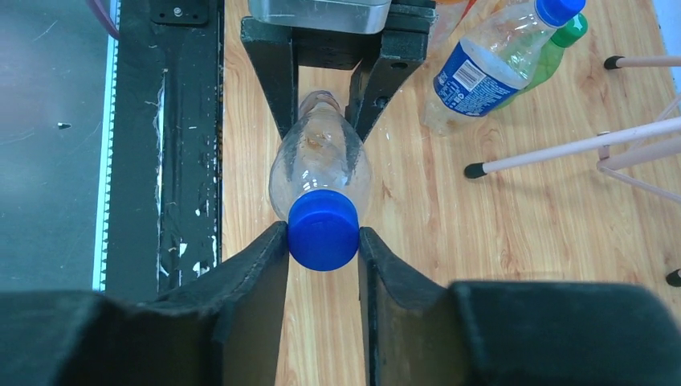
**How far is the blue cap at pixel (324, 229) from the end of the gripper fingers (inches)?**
Estimated at 0.6 inches.

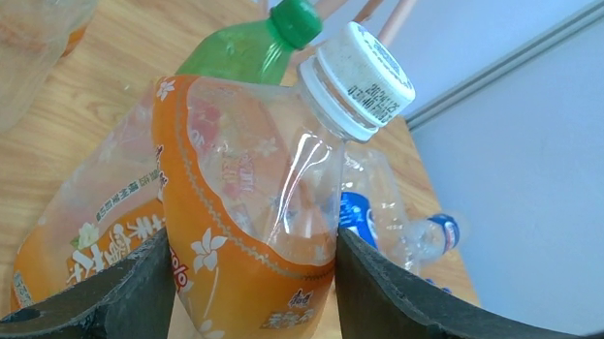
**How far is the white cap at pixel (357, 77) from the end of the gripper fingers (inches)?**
Estimated at 2.7 inches.

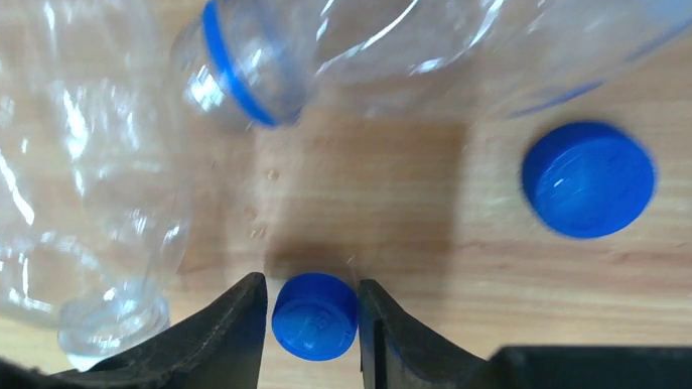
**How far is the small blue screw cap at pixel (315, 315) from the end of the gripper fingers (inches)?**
Estimated at 0.5 inches.

